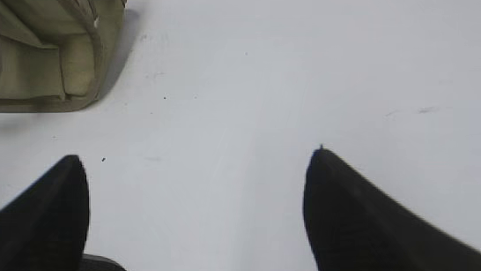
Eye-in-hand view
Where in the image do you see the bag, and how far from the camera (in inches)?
(10,9), 13.4 inches
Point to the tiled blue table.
can't see any tiled blue table
